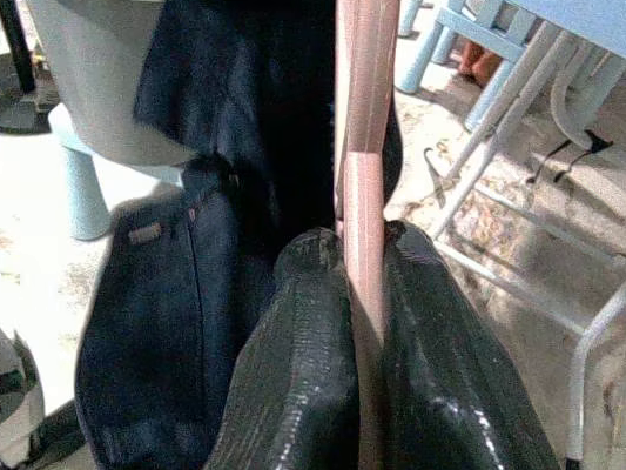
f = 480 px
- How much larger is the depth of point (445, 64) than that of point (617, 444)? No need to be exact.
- ~64 centimetres
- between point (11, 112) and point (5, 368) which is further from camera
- point (11, 112)
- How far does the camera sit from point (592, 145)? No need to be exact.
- ~80 centimetres
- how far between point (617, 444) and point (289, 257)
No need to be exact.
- ~110 centimetres
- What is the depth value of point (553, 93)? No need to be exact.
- ~80 centimetres
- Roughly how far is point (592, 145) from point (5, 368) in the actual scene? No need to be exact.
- ~89 centimetres
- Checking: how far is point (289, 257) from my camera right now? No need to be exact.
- ~8 centimetres
